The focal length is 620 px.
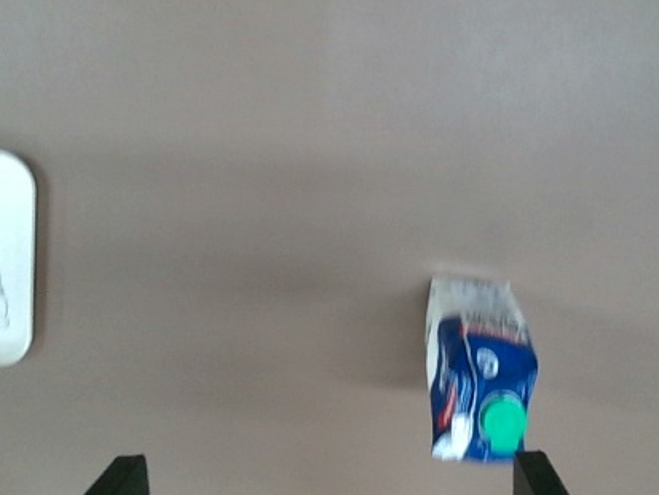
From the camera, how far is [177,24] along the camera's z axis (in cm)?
57.0

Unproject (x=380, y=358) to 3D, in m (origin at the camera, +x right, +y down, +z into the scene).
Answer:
(0.052, 0.111, 0.619)

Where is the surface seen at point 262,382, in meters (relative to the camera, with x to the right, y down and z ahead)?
(-0.068, 0.138, 0.641)

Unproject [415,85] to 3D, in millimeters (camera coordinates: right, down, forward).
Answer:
(79, -147, 554)

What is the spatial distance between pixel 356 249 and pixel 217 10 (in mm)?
254

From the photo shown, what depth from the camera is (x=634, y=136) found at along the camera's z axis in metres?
0.539

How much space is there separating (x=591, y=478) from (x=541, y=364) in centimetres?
13.7

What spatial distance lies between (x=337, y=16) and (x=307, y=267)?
0.770ft

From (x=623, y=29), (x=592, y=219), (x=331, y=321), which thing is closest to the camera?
(x=623, y=29)

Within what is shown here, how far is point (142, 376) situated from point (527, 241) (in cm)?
41.3

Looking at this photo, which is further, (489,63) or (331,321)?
(331,321)

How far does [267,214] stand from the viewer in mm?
600

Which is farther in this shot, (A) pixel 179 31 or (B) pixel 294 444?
(B) pixel 294 444

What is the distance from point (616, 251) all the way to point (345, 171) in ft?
0.875

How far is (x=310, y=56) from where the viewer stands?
1.840 ft

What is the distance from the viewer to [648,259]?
1.843 feet

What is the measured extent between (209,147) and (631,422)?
49.5 centimetres

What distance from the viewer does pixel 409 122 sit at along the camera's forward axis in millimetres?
562

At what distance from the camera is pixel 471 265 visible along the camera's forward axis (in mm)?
586

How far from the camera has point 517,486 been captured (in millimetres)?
151

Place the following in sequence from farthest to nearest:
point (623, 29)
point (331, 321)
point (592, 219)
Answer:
point (331, 321) → point (592, 219) → point (623, 29)

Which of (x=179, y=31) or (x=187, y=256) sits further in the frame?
(x=187, y=256)

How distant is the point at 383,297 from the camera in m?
0.604
